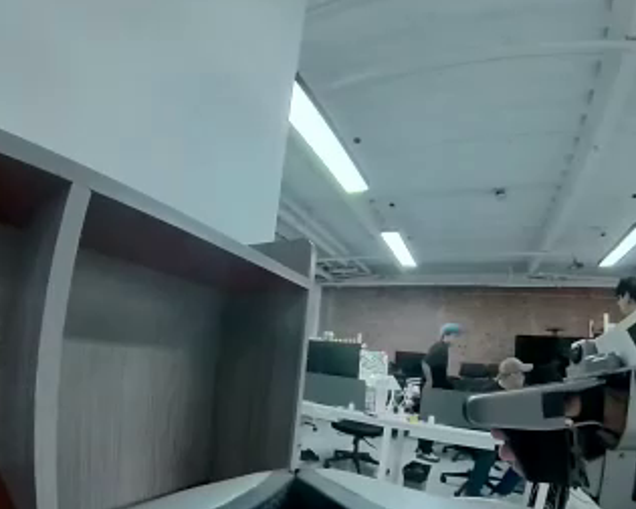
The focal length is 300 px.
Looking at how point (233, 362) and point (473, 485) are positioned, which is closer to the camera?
point (233, 362)

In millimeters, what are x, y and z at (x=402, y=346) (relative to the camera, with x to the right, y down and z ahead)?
(1246, 1286, 4204)

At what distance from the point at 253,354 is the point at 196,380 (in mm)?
84

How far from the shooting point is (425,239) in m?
3.980

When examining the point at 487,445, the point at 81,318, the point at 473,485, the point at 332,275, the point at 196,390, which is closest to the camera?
the point at 81,318

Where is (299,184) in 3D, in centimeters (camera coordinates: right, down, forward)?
(-17.7, -71.0, 313.5)

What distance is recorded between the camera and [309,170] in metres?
2.897

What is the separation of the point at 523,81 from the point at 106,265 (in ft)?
7.633

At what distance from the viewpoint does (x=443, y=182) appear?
284.7 centimetres

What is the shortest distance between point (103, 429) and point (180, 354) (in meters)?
0.127

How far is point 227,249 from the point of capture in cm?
24.3

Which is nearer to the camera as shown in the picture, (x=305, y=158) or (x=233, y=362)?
(x=233, y=362)

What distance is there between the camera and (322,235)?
13.059ft

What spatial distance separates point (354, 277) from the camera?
4.649 meters

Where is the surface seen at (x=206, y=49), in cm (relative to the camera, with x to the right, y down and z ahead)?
(-15.5, -31.4, 41.6)

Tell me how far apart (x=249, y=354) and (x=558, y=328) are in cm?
477.0

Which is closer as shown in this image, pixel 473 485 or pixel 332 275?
pixel 473 485

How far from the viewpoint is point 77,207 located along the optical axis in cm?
13.8

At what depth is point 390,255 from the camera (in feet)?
14.253

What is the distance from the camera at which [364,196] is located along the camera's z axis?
10.639 feet

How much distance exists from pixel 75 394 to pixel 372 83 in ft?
7.136

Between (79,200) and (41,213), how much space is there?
60 millimetres

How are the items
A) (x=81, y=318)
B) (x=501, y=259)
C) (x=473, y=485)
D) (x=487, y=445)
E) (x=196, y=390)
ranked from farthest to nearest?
(x=501, y=259), (x=473, y=485), (x=487, y=445), (x=196, y=390), (x=81, y=318)
